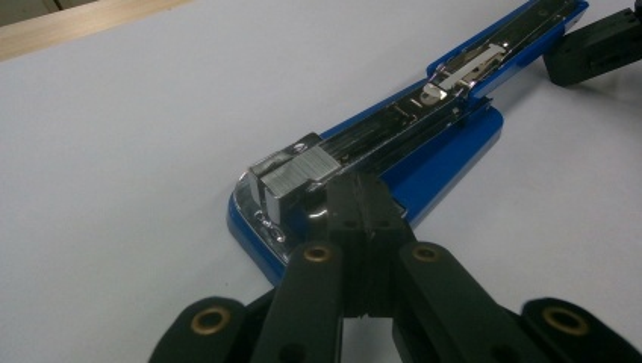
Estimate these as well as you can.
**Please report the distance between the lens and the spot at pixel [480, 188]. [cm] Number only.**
14.5

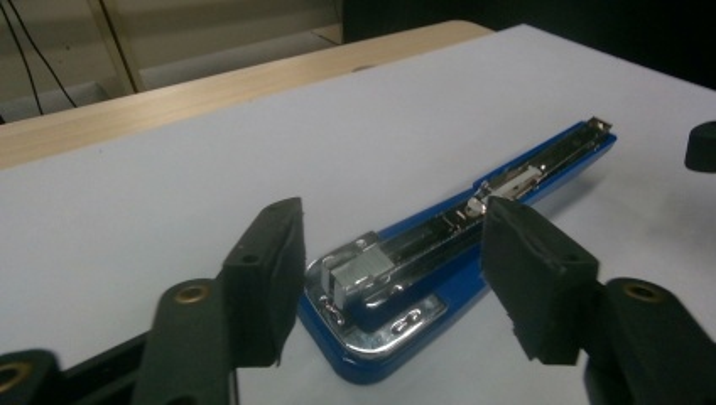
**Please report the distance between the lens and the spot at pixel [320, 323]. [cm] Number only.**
15.3

